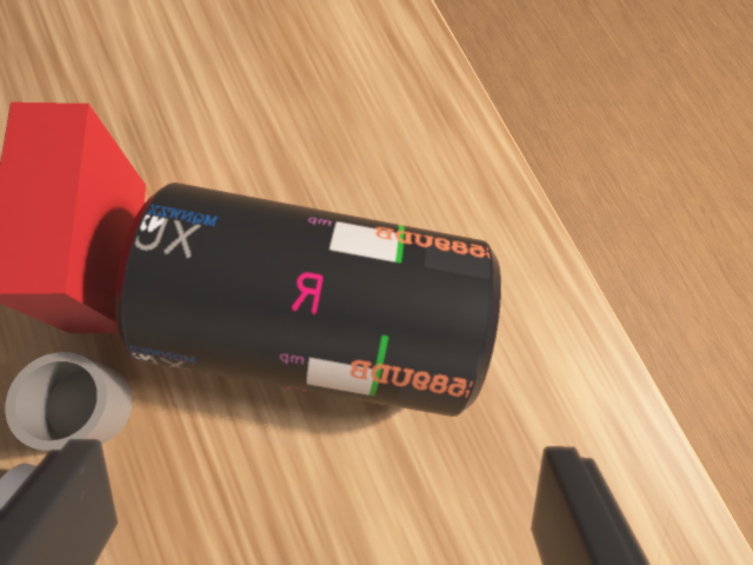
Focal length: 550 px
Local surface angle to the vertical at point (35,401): 1°
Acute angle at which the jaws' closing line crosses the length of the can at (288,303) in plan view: 9°
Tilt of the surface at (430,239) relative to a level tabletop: 44°
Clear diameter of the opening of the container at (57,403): 0.027 meters
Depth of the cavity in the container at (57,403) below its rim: 0.022 meters
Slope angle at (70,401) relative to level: 0°
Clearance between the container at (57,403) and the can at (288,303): 0.013 meters
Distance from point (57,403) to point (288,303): 0.111 meters
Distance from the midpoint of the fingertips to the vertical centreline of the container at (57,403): 0.097 meters
